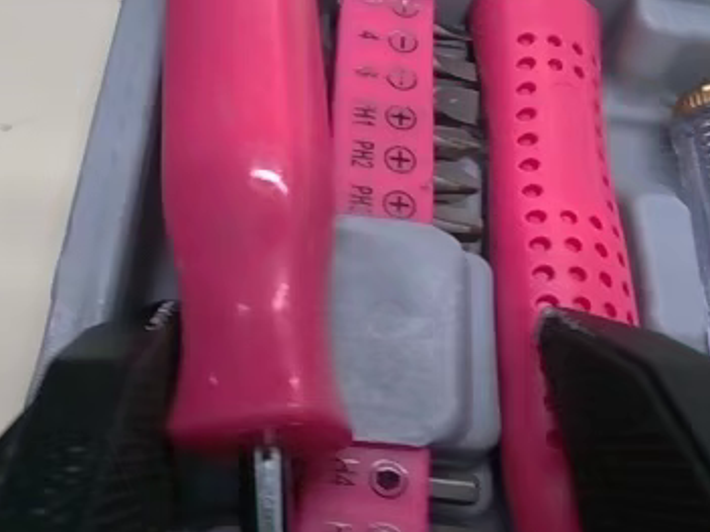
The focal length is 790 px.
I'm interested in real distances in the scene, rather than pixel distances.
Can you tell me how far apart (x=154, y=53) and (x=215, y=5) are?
1.3 centimetres

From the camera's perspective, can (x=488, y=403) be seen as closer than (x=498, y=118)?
Yes

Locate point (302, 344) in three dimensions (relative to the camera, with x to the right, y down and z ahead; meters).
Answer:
(-0.006, 0.009, 0.091)

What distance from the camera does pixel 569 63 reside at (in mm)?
131

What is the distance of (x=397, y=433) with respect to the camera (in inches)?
4.01

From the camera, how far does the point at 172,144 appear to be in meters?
0.10

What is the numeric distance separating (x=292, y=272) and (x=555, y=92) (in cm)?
5.9

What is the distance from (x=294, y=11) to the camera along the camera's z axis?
0.367 feet

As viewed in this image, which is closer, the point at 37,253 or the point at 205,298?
the point at 205,298

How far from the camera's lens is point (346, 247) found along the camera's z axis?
111 millimetres

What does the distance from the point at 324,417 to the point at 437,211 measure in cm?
4.4

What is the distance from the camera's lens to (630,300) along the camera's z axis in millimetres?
118

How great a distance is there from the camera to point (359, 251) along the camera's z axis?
0.11 m

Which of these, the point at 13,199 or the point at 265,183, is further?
the point at 13,199

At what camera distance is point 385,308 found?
0.359 feet

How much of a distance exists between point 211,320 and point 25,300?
0.05 meters

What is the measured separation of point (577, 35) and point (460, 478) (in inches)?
2.96

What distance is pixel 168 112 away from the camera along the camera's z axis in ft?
0.35

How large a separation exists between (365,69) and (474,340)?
0.05 meters

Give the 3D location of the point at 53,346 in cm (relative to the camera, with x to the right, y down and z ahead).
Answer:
(-3.7, 1.0, 9.5)

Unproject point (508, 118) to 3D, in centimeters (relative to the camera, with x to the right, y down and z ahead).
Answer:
(2.4, -2.3, 12.7)
